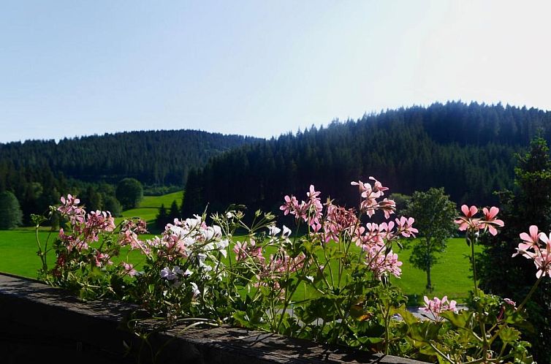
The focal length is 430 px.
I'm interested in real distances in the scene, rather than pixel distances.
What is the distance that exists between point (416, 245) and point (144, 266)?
33.6m

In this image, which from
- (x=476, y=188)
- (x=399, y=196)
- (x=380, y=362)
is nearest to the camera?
(x=380, y=362)

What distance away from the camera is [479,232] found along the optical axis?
1.12m

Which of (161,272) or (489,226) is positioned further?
(161,272)

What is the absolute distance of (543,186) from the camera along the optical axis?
9680 millimetres

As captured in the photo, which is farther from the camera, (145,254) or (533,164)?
(533,164)

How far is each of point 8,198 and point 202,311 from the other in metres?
80.9

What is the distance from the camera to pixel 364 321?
1.02 m

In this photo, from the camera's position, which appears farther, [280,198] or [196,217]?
[280,198]

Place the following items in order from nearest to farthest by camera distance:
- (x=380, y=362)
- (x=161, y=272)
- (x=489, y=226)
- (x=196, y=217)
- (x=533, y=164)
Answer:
(x=380, y=362), (x=489, y=226), (x=161, y=272), (x=196, y=217), (x=533, y=164)

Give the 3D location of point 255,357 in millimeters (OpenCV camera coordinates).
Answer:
(-40, 349, 862)

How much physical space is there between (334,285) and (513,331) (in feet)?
1.55

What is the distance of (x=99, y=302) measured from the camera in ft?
4.65

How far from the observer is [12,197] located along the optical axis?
7044cm

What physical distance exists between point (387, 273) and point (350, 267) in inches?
6.1

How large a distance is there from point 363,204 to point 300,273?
12.2 inches

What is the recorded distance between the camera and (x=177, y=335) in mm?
1027

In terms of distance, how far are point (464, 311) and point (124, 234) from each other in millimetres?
1421

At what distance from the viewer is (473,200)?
72.6 m

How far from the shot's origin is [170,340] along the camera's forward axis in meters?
1.01

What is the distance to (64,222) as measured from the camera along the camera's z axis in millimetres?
2125

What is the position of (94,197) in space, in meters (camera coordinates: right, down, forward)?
(-29.23, 2.54, 69.81)

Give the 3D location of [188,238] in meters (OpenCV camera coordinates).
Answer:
(-0.27, 0.18, 1.37)
